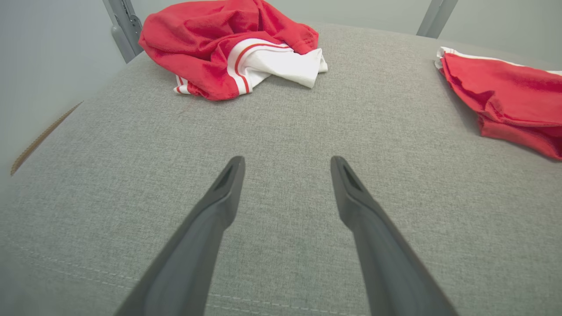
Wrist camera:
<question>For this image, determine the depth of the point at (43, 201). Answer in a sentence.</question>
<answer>It's 0.167 m away.</answer>
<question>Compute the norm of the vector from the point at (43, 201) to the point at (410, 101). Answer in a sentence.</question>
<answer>I'd say 0.365 m.</answer>
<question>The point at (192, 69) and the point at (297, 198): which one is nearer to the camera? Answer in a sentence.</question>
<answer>I'd say the point at (297, 198).</answer>
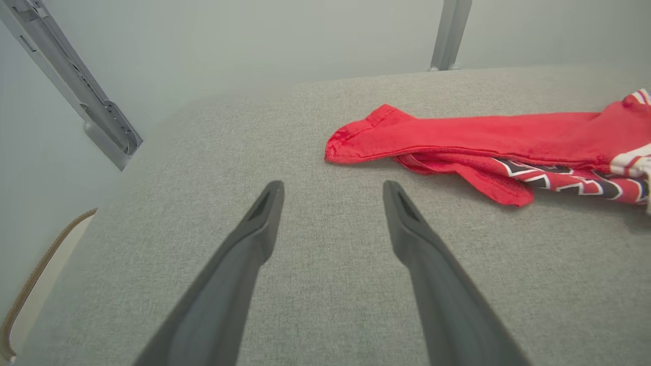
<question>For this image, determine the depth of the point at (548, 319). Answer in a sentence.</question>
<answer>It's 0.171 m away.</answer>
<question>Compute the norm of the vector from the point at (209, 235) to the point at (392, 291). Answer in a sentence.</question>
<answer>I'd say 0.169 m.</answer>
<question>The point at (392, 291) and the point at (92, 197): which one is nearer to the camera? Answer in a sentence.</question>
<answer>I'd say the point at (392, 291).</answer>
